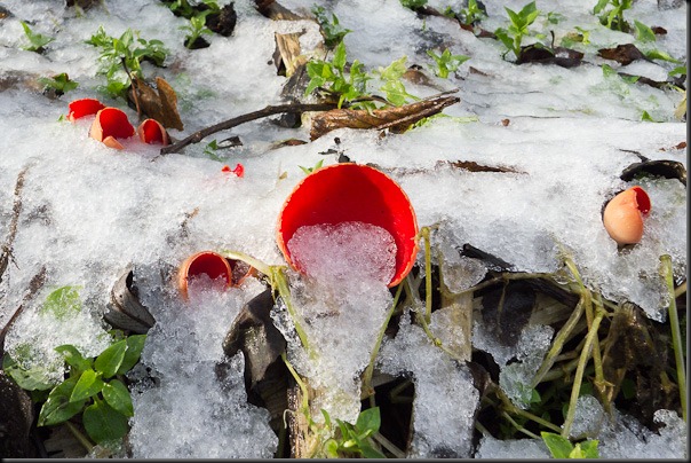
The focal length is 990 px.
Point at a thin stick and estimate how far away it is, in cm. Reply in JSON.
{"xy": [245, 119], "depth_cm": 37.5}
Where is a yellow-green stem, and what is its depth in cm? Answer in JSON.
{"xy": [675, 332], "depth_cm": 28.8}
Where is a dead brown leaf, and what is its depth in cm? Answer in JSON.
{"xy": [379, 117], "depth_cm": 35.9}
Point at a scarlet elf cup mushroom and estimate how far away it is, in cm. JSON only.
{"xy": [350, 208], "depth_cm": 29.9}
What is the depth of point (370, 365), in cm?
28.0
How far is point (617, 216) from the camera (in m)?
0.30
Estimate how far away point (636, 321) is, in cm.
28.7
